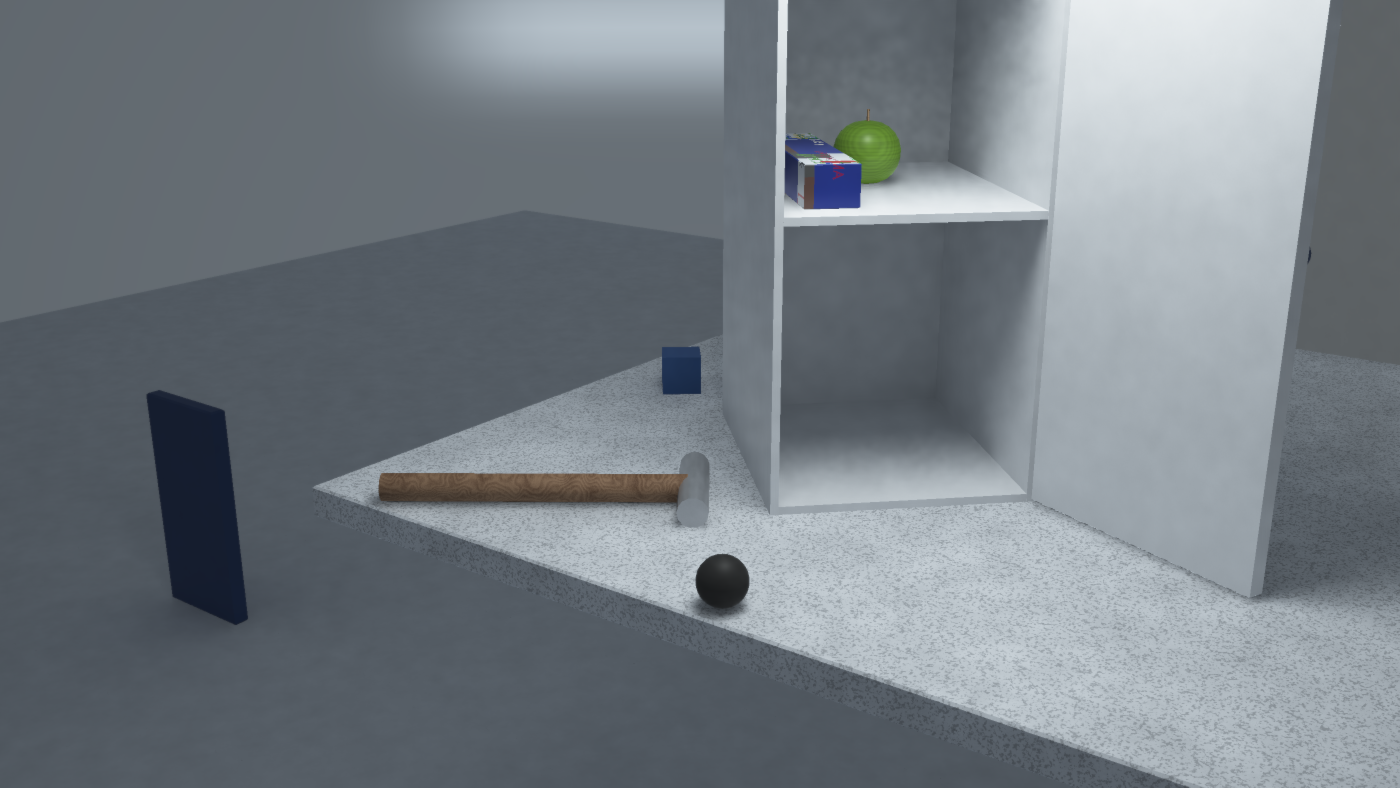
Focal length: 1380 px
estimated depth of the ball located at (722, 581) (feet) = 3.3
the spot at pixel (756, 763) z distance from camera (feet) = 8.0
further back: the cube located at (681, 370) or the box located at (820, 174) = cube
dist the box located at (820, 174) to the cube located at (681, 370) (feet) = 1.3
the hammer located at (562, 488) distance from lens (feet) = 3.9
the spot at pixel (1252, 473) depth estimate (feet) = 3.3
